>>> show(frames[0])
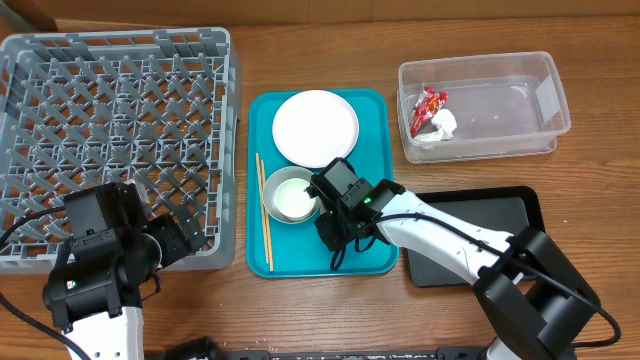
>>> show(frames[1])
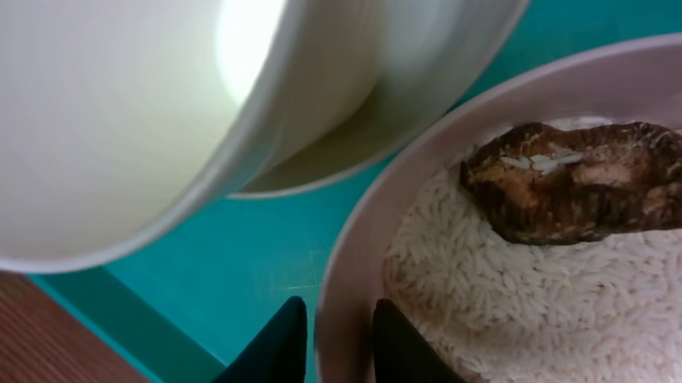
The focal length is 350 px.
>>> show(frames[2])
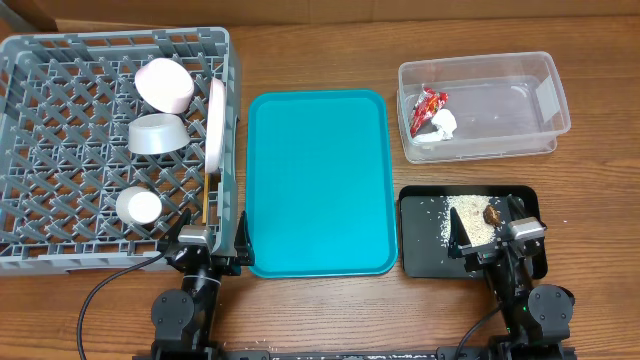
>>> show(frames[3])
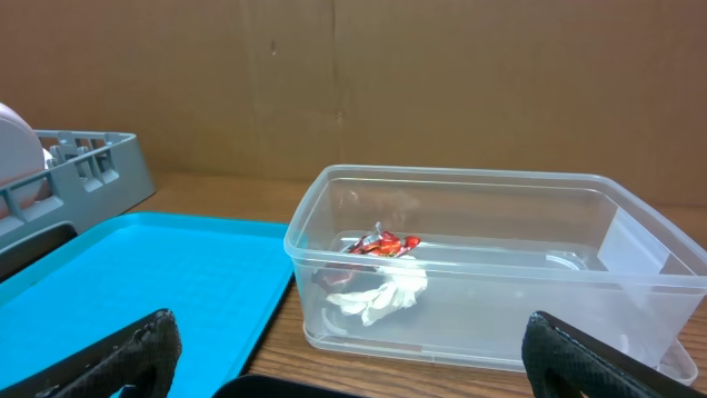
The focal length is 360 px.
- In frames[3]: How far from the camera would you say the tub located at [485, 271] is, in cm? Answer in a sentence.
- The distance from the camera to the tub located at [485, 271] comes out to 25.5 cm.
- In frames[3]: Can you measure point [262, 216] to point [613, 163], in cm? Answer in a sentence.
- Taking depth into account, point [262, 216] and point [613, 163] are 53.6 cm apart.
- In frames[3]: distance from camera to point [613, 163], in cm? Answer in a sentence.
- Point [613, 163] lies at roughly 54.6 cm from the camera.
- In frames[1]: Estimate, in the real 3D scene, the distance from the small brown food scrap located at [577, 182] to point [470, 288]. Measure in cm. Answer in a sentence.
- The 3D distance between the small brown food scrap located at [577, 182] and point [470, 288] comes to 4.2 cm.
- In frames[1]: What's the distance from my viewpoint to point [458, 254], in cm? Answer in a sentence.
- The distance from the camera to point [458, 254] is 10.4 cm.
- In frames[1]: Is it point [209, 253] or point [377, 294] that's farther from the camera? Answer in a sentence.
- Of point [209, 253] and point [377, 294], the more remote from the camera is point [209, 253].
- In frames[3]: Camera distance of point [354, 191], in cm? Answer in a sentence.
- Measured from the camera, point [354, 191] is 43.8 cm away.
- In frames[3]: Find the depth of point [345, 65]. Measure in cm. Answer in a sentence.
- Looking through the camera, point [345, 65] is about 56.0 cm away.
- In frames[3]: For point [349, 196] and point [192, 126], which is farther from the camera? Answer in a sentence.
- Looking at point [349, 196] and point [192, 126], the one further back is point [192, 126].
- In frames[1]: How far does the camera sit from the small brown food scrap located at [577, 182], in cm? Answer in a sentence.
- The small brown food scrap located at [577, 182] is at a depth of 8.5 cm.
